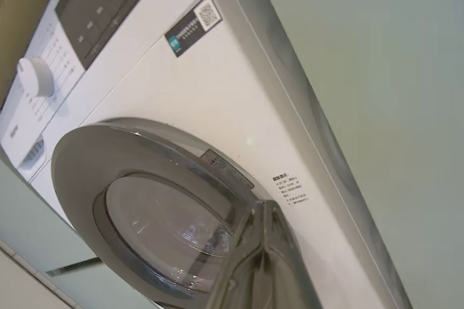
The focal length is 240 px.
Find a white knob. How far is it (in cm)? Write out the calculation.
Position in the image: (36, 76)
Edge pixels: (35, 57), (35, 97)
Apparent span = 97 - 57 = 40 px
Physical span ≈ 5.5 cm
Distance from the camera = focal length × physical span / apparent span = 240 × 5.5 / 40 = 33.0 cm
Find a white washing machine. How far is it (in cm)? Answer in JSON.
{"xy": [192, 103], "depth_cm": 27.9}
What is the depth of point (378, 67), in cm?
21.6
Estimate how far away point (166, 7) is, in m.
0.233
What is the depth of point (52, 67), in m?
0.328
